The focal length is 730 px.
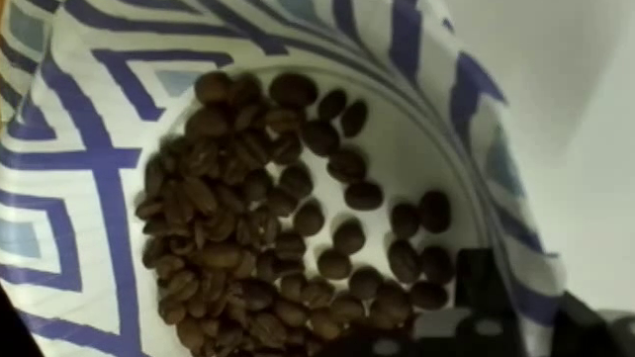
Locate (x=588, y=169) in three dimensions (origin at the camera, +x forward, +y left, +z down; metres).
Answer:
(0.191, -0.073, -0.002)

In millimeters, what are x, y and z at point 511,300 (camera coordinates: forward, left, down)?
(140, -38, 24)

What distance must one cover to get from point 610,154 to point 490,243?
49 millimetres

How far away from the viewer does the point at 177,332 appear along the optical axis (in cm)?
21.2

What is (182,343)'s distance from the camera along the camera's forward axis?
0.698ft

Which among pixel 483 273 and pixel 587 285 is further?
pixel 587 285

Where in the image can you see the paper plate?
[55,245]

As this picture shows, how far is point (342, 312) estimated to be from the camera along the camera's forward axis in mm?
193

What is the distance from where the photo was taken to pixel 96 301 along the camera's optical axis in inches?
8.31

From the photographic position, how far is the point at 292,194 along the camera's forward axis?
0.20 m

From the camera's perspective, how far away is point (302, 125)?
0.19 metres

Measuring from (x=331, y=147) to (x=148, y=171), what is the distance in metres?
0.06

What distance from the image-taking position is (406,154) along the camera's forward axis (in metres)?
0.18

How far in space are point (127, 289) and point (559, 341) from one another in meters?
0.13

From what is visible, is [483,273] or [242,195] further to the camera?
[242,195]

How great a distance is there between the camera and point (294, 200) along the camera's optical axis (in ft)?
0.65
